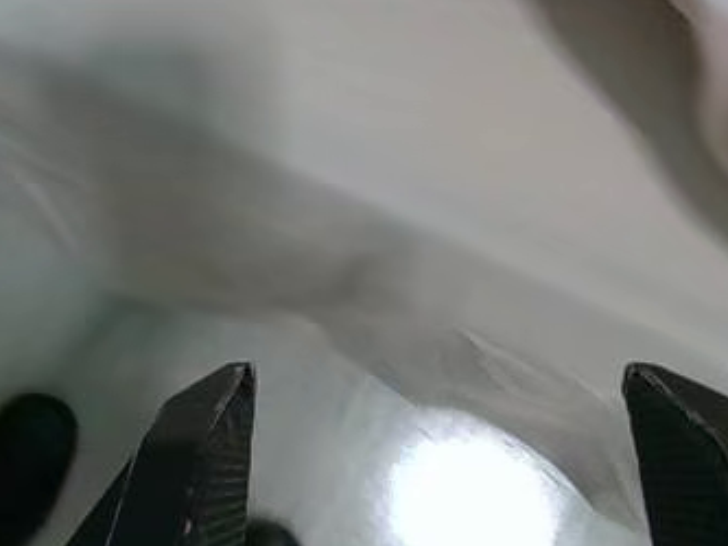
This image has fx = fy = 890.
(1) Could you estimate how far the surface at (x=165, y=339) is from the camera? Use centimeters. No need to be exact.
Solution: Approximately 67 centimeters.
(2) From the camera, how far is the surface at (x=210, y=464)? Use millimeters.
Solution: Depth: 89 millimeters.
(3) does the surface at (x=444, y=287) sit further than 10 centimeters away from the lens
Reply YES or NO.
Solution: YES.
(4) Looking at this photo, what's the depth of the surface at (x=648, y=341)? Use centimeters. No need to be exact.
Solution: Its depth is about 24 centimeters.
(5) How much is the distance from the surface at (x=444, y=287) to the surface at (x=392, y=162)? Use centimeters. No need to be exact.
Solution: Approximately 4 centimeters.
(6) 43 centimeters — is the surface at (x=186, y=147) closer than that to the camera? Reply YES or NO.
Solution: YES.
